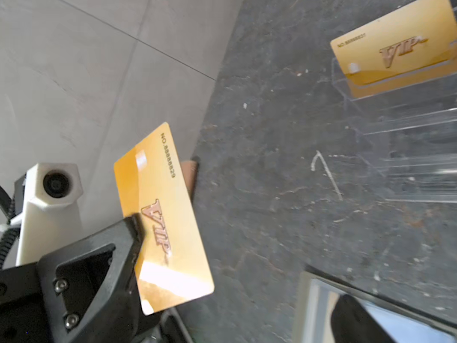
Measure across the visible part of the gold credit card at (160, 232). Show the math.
Real size: about 8.7 cm
Edges: (137, 144), (179, 303)
Size in pixels = sqrt((179 - 137)^2 + (303 - 144)^2) = 164 px
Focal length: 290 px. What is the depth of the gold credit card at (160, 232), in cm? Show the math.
Depth = focal length * real size / size in pixels = 290 * 8.7 / 164 = 15.4 cm
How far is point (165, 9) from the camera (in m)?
0.652
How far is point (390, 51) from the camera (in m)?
0.218
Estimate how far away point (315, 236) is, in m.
0.341
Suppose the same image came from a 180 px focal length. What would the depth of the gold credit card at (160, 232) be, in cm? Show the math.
Depth = focal length * real size / size in pixels = 180 * 8.7 / 164 = 9.5 cm
